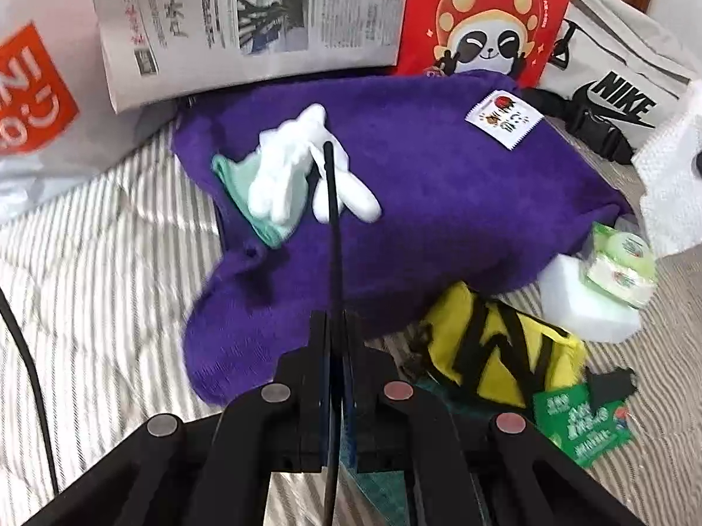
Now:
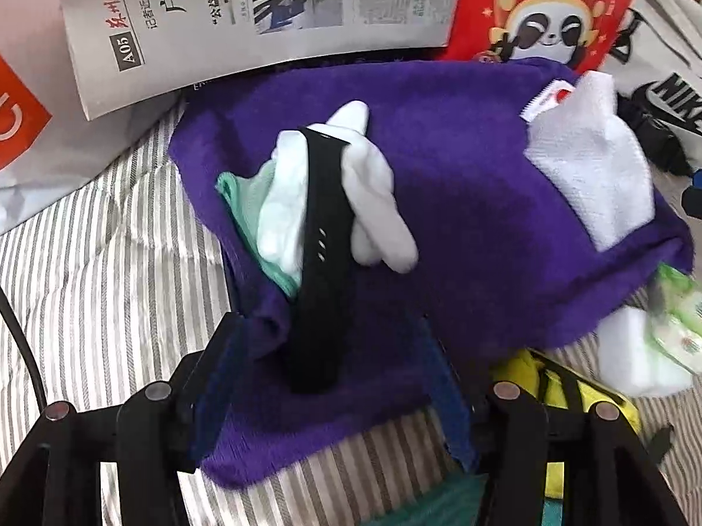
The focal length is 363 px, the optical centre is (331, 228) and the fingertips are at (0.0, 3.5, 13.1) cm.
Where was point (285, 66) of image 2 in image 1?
[263, 83]
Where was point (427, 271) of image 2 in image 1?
[385, 228]
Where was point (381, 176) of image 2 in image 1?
[340, 157]
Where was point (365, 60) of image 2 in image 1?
[328, 78]
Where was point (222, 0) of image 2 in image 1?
[215, 29]
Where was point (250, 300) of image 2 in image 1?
[238, 242]
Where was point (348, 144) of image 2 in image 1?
[312, 133]
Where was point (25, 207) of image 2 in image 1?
[44, 193]
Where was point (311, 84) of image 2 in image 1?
[285, 95]
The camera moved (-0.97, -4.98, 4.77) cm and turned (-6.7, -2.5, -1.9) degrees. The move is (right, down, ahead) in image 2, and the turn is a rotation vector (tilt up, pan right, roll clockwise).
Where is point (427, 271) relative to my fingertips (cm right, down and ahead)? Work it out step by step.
Same point in image 1: (385, 228)
Lens distortion: small
Corrected for the turn = (385, 228) rotated by (6.7, 2.5, 1.9) degrees = (402, 187)
Shift in y = 187 - 271 = -84 px
Pixels from centre = 187 - 228 = -41 px
Depth = (focal length * move down - pixels from centre * move ahead) / shift = (363 * (-4.98) - (-41) * 4.77) / (-84) = (-1807.74 - (-195.57)) / (-84) = -1612.17 / (-84) = 19.2 cm
Right of the camera ~ 5.2 cm
Down from the camera ~ 2.4 cm
Offset = (right, down, depth) - fingertips = (5.2, 2.4, 19.2) - (0.0, 3.5, 13.1) = (5.2, -1.1, 6.1) cm
Between the fingers? no
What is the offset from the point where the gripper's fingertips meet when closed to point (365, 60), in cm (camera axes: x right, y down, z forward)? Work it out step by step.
Same point in image 1: (328, 78)
Lens distortion: small
Corrected for the turn = (328, 78) rotated by (6.7, 2.5, 1.9) degrees = (350, 26)
Shift in y = 26 - 60 = -34 px
Pixels from centre = 26 - 228 = -202 px
Depth = (focal length * move down - pixels from centre * move ahead) / shift = (363 * (-4.98) - (-202) * 4.77) / (-34) = (-1807.74 - (-963.54)) / (-34) = -844.2 / (-34) = 24.8 cm
Right of the camera ~ 2.5 cm
Down from the camera ~ -12.4 cm
Offset = (right, down, depth) - fingertips = (2.5, -12.4, 24.8) - (0.0, 3.5, 13.1) = (2.5, -15.9, 11.7) cm
Between the fingers? no
